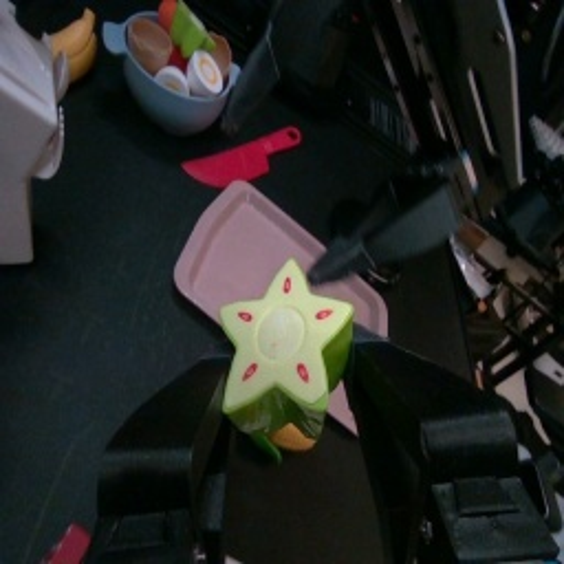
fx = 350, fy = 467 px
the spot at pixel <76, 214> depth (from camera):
12.2 in.
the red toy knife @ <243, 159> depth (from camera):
16.9 in.
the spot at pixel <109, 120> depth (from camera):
14.5 in.
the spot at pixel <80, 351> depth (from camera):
10.5 in.
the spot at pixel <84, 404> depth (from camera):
10.0 in.
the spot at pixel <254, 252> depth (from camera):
14.8 in.
